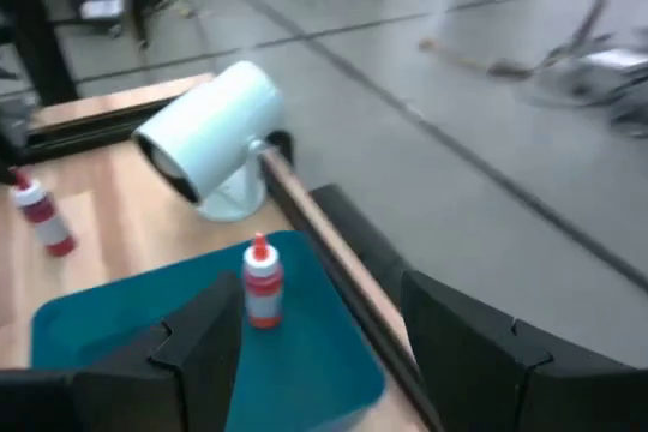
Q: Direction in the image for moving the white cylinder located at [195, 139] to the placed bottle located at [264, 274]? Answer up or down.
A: Down.
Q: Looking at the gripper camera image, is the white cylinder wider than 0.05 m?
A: Yes.
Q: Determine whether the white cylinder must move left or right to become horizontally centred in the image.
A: Right.
